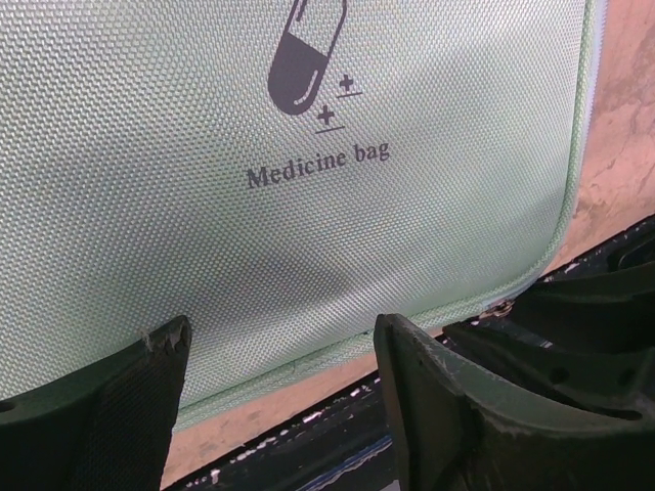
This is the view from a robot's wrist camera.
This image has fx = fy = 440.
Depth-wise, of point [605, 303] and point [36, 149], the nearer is point [36, 149].
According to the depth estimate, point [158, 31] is 112 mm from the camera.
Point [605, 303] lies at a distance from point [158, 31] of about 198 mm.
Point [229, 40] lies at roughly 120 mm from the camera.
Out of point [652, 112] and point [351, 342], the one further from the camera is point [652, 112].
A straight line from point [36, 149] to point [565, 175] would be 204 mm long.
